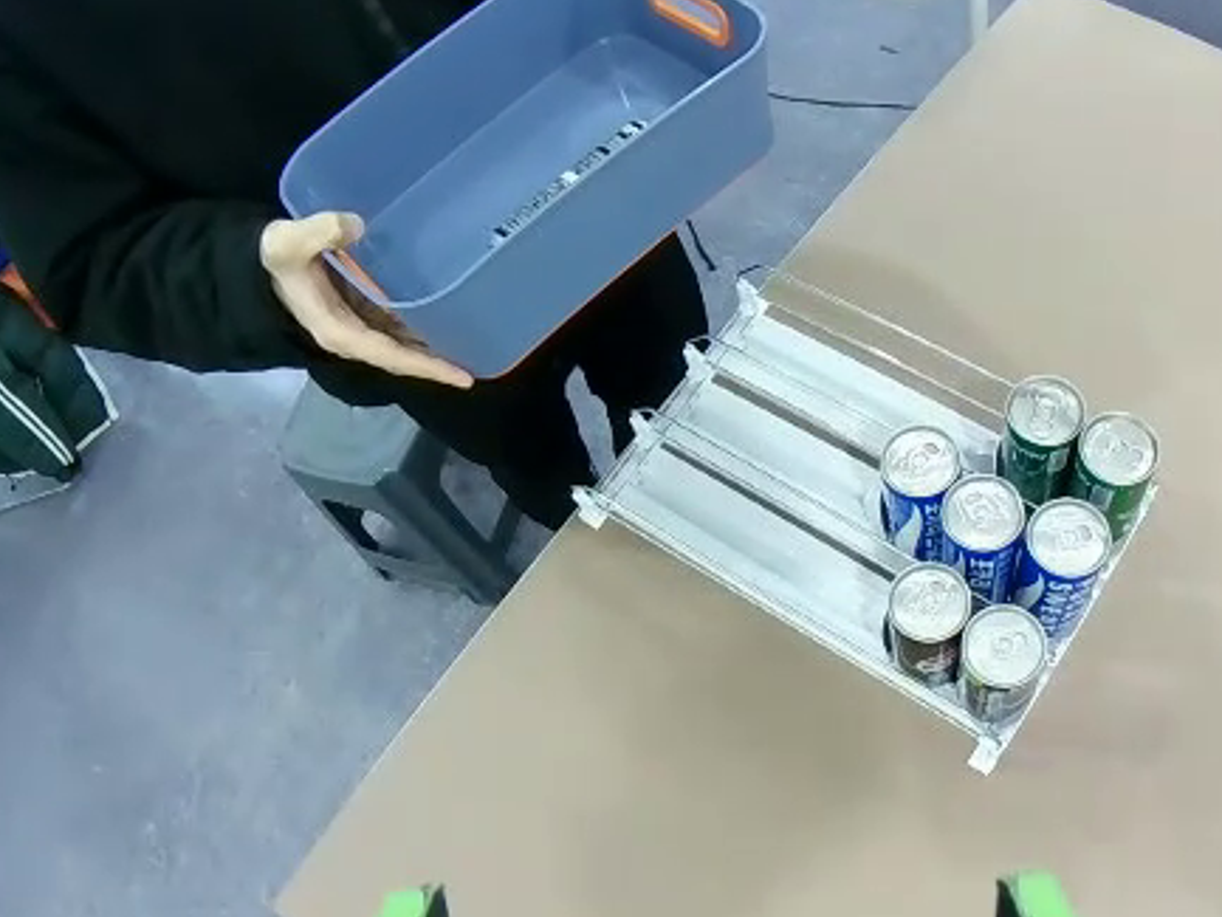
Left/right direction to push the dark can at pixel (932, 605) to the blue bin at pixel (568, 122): left.
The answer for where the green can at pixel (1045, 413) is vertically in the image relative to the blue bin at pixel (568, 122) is down.
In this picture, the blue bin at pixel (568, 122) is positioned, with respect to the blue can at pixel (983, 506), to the left.
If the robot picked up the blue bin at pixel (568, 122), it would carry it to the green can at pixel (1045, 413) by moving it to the right in the frame.
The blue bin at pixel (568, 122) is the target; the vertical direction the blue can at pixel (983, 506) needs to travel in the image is up.
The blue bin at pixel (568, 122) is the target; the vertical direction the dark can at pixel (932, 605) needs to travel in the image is up.
